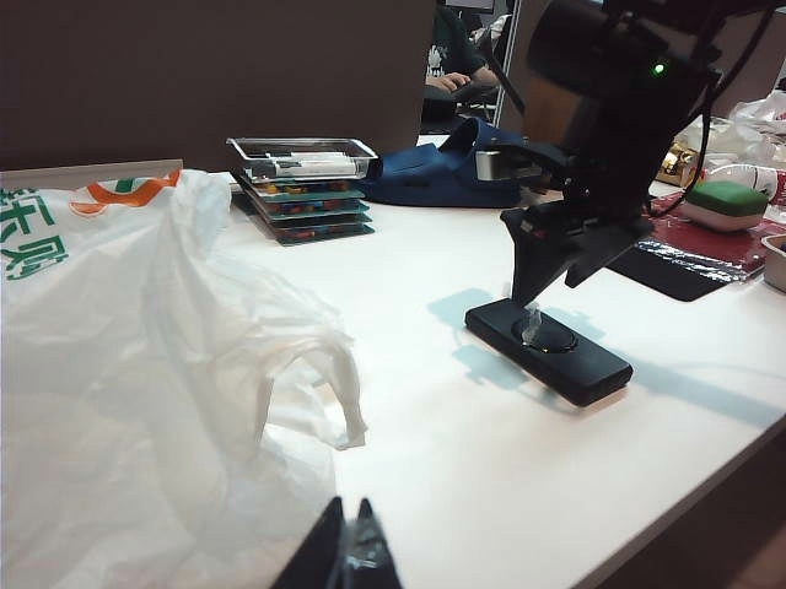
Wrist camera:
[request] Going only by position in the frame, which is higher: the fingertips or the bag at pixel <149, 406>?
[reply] the bag at pixel <149, 406>
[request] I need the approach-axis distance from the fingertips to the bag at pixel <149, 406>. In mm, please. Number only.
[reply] 134
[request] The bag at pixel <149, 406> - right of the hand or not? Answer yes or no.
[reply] no
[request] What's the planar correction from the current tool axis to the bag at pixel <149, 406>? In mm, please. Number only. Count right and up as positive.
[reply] (-109, -90)
